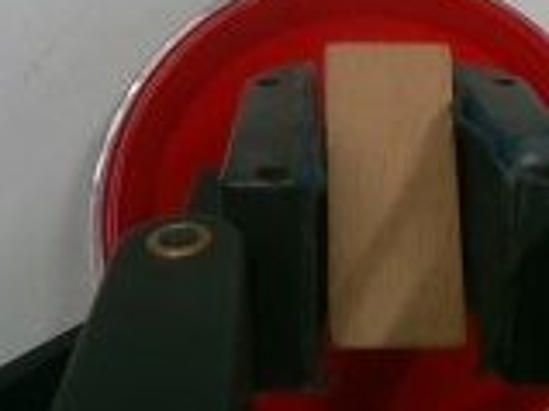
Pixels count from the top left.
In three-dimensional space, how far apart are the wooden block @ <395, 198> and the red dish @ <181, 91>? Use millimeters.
Roughly 44 mm.
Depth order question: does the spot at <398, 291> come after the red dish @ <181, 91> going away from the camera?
No.
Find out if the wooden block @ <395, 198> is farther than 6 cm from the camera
Yes.
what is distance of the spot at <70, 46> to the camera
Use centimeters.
Roughly 12.9 cm.
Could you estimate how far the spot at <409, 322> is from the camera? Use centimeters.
Roughly 7.7 cm.
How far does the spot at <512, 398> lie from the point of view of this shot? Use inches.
Roughly 3.9 in.
